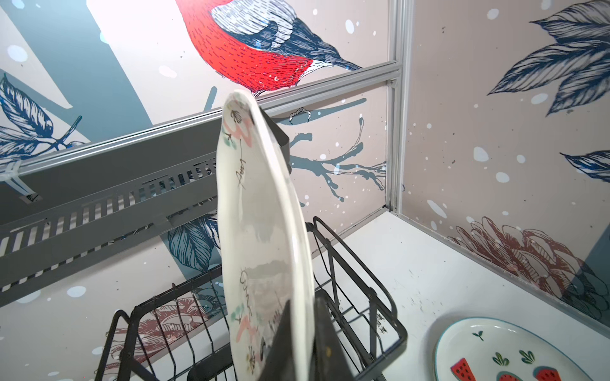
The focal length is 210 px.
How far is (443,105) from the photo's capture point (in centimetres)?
51.3

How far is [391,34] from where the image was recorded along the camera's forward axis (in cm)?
53.6

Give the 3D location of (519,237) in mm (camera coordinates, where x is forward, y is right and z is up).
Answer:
(481, 485, -108)

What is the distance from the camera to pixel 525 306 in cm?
42.7

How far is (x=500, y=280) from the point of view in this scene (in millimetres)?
476

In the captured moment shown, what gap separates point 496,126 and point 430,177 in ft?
0.668

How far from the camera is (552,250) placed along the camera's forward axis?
0.439 meters

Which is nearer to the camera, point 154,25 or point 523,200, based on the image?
point 154,25

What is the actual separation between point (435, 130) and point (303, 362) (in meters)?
0.623

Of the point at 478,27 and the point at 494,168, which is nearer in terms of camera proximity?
the point at 478,27

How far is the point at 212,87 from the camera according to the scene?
0.398 metres

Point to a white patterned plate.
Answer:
(260,210)

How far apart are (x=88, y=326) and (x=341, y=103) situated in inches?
27.47

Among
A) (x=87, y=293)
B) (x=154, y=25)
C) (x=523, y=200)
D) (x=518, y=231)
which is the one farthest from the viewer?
(x=518, y=231)

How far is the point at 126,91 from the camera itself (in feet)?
1.117

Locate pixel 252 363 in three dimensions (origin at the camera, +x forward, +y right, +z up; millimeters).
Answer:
(127, -30, -98)

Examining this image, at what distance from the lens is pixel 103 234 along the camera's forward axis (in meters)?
0.242

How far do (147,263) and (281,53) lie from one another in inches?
19.16
